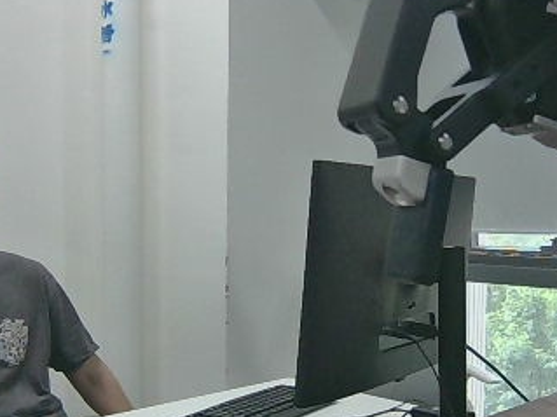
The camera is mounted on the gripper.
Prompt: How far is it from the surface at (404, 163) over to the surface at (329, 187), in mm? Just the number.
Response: 771

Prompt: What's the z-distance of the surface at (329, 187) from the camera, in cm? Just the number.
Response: 101.4

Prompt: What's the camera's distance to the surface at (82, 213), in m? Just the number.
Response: 2.651

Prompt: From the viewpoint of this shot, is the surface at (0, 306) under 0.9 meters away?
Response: no

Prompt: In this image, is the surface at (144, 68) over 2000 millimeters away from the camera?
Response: yes

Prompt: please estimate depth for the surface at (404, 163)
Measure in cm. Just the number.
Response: 24.3

